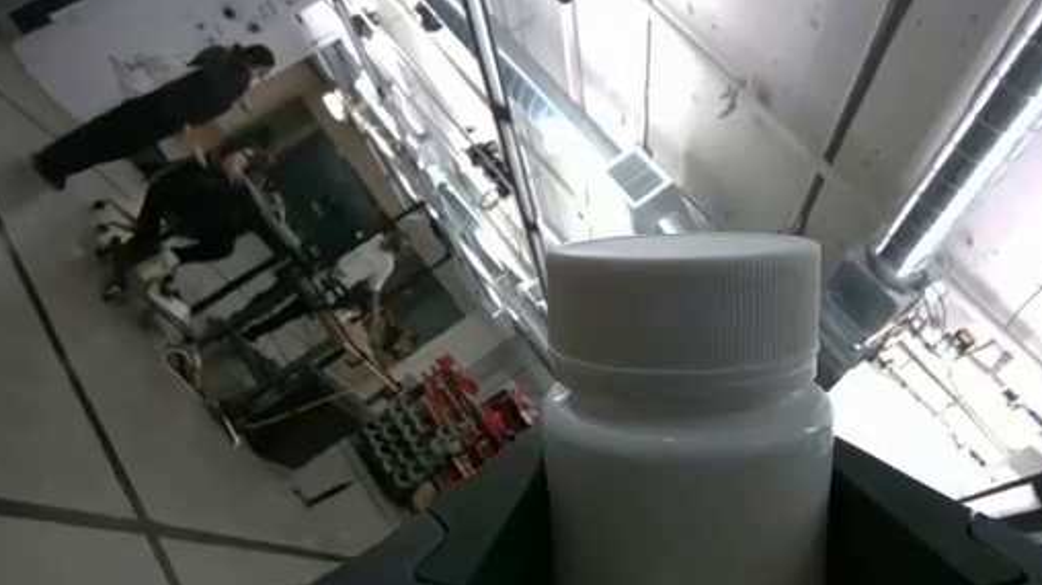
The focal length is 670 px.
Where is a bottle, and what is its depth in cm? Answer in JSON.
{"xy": [684, 458], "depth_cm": 7.6}
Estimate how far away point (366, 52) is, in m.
5.29
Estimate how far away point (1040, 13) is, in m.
1.50
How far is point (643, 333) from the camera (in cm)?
7.6
